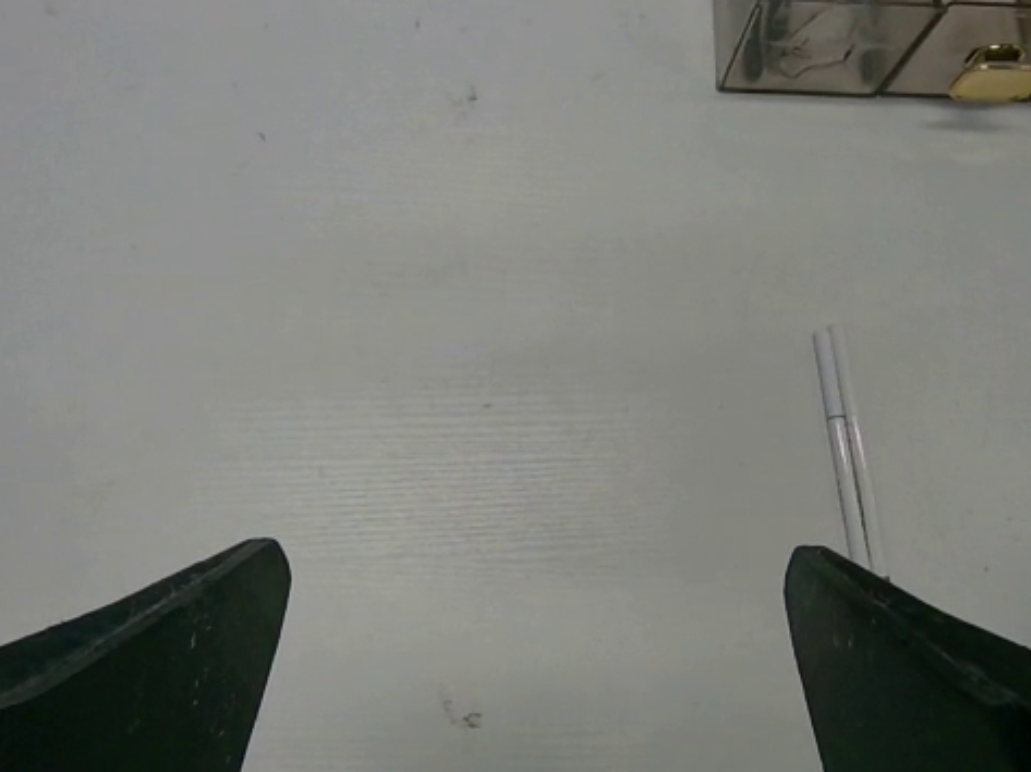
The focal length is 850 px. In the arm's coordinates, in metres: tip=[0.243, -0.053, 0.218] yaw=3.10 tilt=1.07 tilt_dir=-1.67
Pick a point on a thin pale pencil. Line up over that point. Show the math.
Thin pale pencil: at (842, 449)
Going straight down, the gripper lands at: (501, 597)
Offset right in the picture ~ 0.147 m
Offset up in the picture ~ 0.065 m
Picture right, in the arm's axes = (cos(yaw), sin(yaw)) = (cos(3.10), sin(3.10)) = (-0.999, 0.042)
Picture up, in the arm's axes = (-sin(yaw), cos(yaw)) = (-0.042, -0.999)
Move = offset right * picture right + offset up * picture up = 0.147 * (-0.999, 0.042) + 0.065 * (-0.042, -0.999) = (-0.150, -0.059) m
Goal = tip + move = (0.243, -0.053) + (-0.150, -0.059) = (0.093, -0.112) m
Length of the move = sqrt((-0.150)**2 + (-0.059)**2) = 0.161 m
Lined up to begin with (within 0.02 m)? 0.161 >= 0.02, so no
